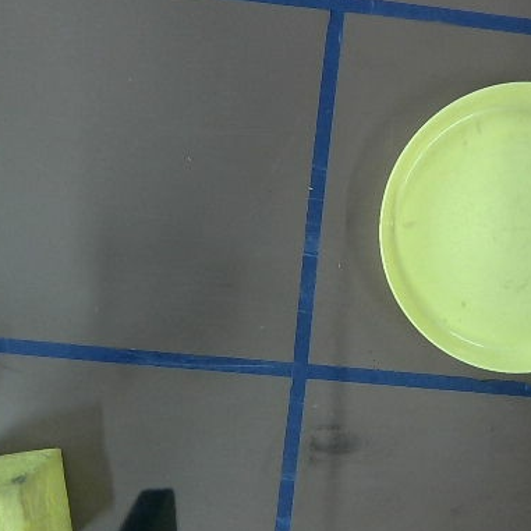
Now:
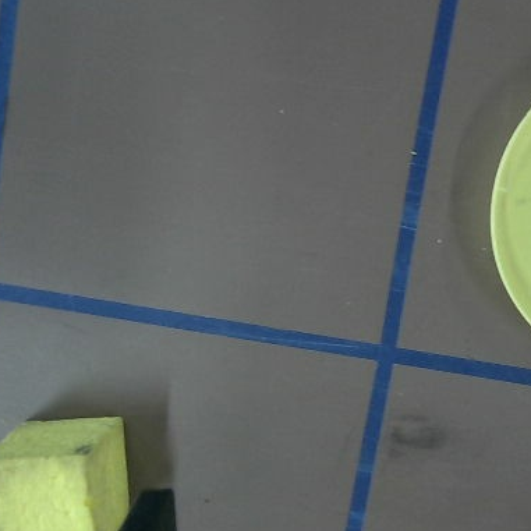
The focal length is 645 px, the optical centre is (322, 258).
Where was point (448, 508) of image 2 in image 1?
[367, 507]
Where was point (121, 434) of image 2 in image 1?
[60, 463]
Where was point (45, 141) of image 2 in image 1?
out of view
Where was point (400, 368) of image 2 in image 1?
[313, 382]
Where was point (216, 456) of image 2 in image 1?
[151, 476]
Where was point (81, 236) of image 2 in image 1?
[11, 283]
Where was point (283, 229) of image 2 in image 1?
[197, 264]
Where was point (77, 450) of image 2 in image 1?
[13, 480]
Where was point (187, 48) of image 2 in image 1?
[97, 107]
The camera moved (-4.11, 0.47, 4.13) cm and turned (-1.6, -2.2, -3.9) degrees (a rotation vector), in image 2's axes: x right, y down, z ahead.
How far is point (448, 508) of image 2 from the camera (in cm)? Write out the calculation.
In image 1: (367, 507)
Lens distortion: small
With the camera's turn undone = (367, 507) rotated by (1.6, 2.2, 3.9) degrees = (375, 491)
Shift in x = 375 - 448 = -73 px
Pixels from centre = 375 - 322 = 53 px
Depth = (focal length * move right - pixels from centre * move ahead) / shift = (645 * (-4.11) - 53 * 4.13) / (-73) = (-2650.95 - 218.89) / (-73) = -2869.84 / (-73) = 39.3 cm
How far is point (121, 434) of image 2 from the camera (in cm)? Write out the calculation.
In image 1: (60, 463)
Lens distortion: small
With the camera's turn undone = (60, 463) rotated by (1.6, 2.2, 3.9) degrees = (78, 423)
Shift in x = 78 - 121 = -43 px
Pixels from centre = 78 - 322 = -244 px
Depth = (focal length * move right - pixels from centre * move ahead) / shift = (645 * (-4.11) - (-244) * 4.13) / (-43) = (-2650.95 - (-1007.72)) / (-43) = -1643.23 / (-43) = 38.2 cm
